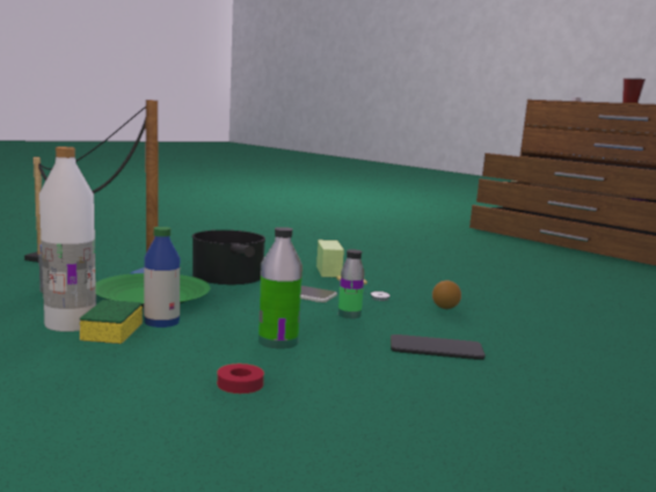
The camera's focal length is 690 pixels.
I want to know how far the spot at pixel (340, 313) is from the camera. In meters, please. 1.37 meters
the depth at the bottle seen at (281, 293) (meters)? 1.14 meters
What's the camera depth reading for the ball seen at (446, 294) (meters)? 1.44 meters
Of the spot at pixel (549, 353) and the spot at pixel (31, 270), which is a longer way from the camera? the spot at pixel (31, 270)
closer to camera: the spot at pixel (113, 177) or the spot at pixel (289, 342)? the spot at pixel (289, 342)
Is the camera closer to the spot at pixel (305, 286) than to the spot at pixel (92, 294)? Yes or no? no
